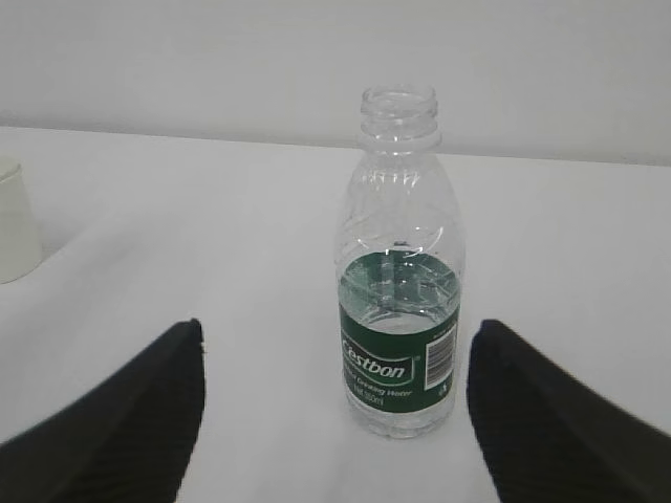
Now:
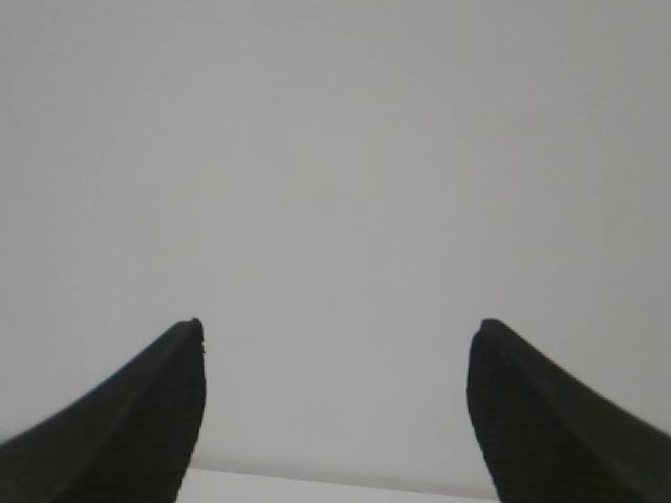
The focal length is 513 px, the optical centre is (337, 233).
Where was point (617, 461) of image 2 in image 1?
on the gripper
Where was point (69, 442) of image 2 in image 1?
on the gripper
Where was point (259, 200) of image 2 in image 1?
out of view
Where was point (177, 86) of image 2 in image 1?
out of view
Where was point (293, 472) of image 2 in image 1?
[348, 144]
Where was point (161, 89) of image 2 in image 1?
out of view
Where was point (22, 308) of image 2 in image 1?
out of view
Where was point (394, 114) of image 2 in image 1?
out of view
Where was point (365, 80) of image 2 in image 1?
out of view
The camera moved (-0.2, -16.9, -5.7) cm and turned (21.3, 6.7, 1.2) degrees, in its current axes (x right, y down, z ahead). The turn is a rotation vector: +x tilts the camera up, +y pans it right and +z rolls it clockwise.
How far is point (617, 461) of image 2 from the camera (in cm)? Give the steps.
In image 1: it moves with the camera, so can't triangulate
Depth by eye ≈ 6.6 cm
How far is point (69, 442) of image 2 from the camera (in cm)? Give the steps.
In image 1: it moves with the camera, so can't triangulate
Depth by eye ≈ 7.2 cm
